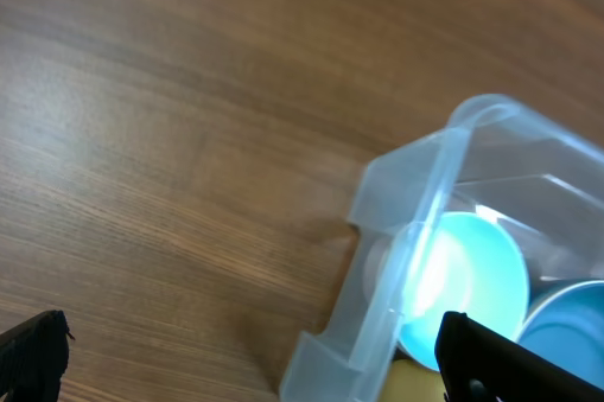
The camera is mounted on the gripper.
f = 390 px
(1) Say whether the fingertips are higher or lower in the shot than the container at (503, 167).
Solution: The fingertips are lower in the shot.
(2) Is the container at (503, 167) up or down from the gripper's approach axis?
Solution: In the end effector's frame, pointing straight at the container at (503, 167) requires the gripper to move down.
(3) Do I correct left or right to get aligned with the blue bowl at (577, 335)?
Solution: Compared with the jaws, the blue bowl at (577, 335) is off to the right.
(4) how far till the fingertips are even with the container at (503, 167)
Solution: Moving straight along its axis, the tool tip reaches the level of the container at (503, 167) after 0.193 m.
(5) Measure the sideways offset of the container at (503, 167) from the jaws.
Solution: The left/right displacement of the container at (503, 167) relative to the tool tip is 0.185 m to the right.
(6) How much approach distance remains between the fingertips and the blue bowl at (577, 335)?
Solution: Measured along the approach axis, the fingertips are short of the blue bowl at (577, 335) by 0.189 m.
